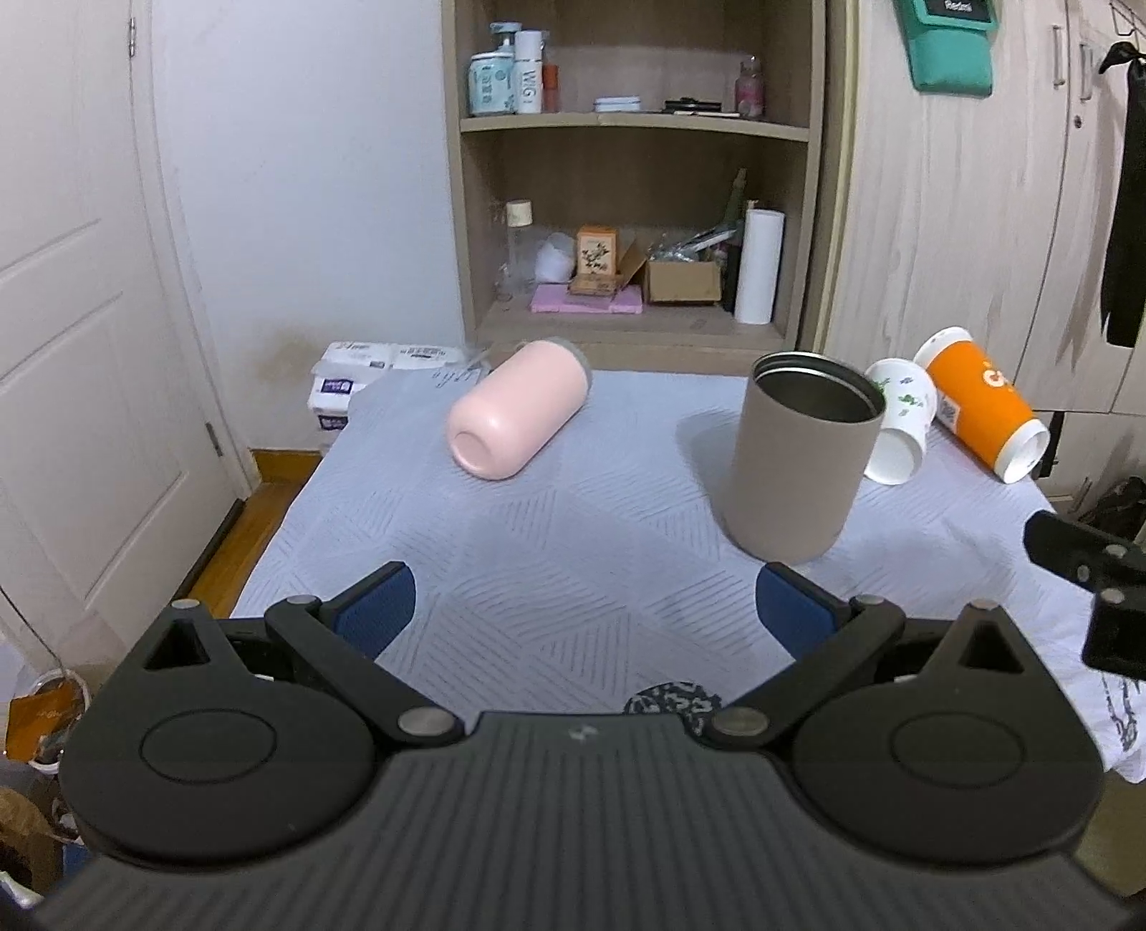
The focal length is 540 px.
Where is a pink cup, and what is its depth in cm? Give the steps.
Position in the image: (516, 408)
Opposite edges: (487, 376), (550, 440)
Span in the image = sqrt((550 - 487)**2 + (440 - 376)**2) = 90 px
Physical span ~ 6.0 cm
Depth = focal length * physical span / span in the image = 540 * 6.0 / 90 = 36.0 cm
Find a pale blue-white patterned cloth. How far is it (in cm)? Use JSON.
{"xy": [573, 543], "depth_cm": 30.0}
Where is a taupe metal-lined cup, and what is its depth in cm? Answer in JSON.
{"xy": [799, 458], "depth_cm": 24.1}
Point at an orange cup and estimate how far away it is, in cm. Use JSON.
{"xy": [985, 404], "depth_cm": 33.9}
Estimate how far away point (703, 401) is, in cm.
42.7
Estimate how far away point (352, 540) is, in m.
0.297
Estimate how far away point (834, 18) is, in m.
0.444
